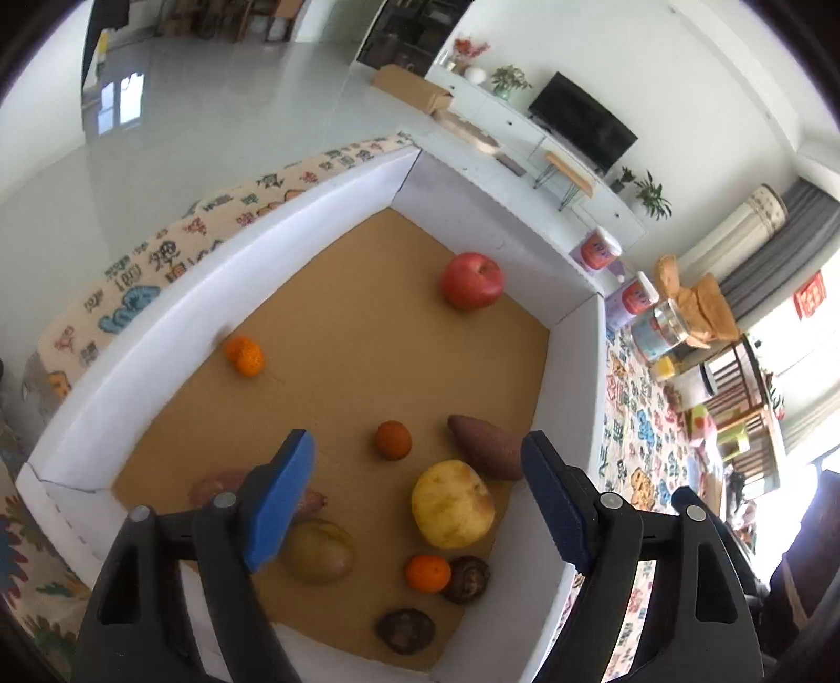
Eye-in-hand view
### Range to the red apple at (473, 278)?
0.332 metres

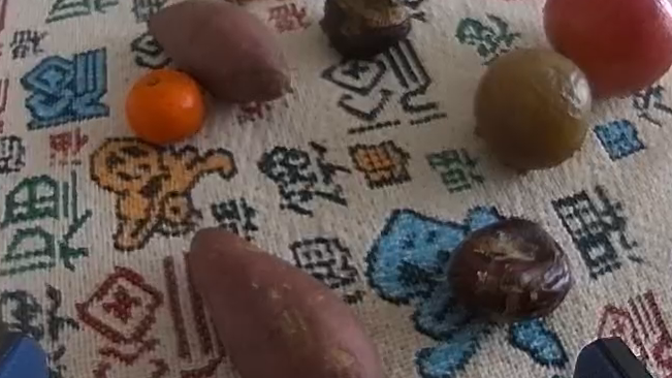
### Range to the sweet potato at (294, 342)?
0.173 metres

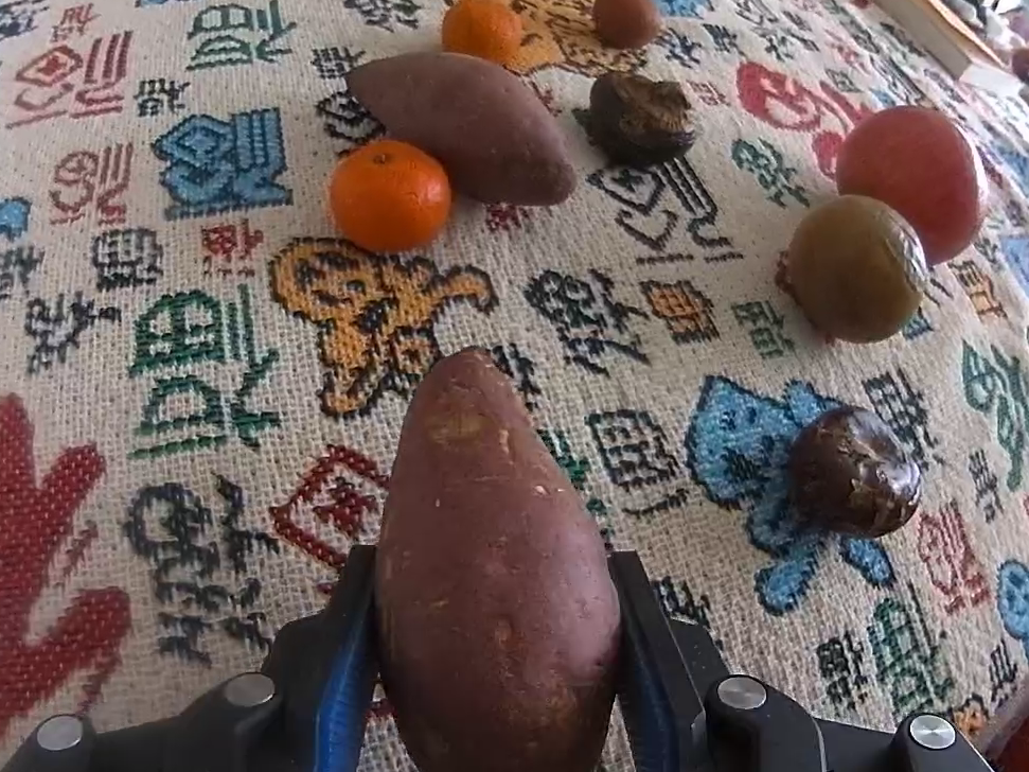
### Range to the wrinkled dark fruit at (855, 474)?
0.150 metres

